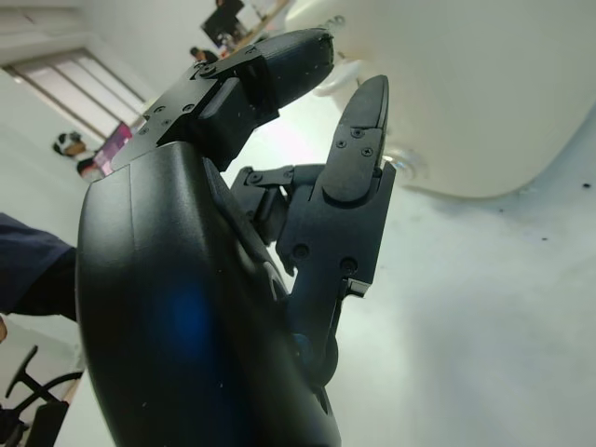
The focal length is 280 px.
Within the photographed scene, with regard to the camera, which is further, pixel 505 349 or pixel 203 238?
pixel 505 349

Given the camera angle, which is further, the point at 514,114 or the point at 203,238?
the point at 514,114

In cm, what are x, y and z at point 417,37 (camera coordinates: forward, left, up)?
(12.3, -5.7, 8.0)

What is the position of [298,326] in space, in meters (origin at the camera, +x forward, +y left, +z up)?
(0.067, -0.002, -0.027)

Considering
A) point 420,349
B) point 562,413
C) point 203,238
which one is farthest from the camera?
point 420,349

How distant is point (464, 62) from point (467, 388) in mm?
149

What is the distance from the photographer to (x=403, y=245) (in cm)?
19.2

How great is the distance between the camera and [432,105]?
0.461ft

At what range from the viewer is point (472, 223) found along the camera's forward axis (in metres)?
0.171

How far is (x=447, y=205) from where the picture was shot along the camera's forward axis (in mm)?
189

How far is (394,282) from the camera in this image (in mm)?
180

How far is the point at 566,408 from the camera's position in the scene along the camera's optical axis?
0.101 meters

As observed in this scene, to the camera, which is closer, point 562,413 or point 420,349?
point 562,413

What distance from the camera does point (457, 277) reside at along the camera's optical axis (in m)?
0.157

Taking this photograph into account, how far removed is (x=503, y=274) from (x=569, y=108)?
0.094m

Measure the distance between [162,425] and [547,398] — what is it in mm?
144

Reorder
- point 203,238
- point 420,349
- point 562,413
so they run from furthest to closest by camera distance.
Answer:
point 420,349 → point 562,413 → point 203,238

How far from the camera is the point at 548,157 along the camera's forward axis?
0.497 feet

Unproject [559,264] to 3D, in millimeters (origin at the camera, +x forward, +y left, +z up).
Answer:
(131, -130, -24)

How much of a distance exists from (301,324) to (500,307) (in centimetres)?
12.4

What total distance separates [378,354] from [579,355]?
0.289 feet

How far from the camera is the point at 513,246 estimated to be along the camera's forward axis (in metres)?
0.149

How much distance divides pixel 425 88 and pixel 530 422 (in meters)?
0.151
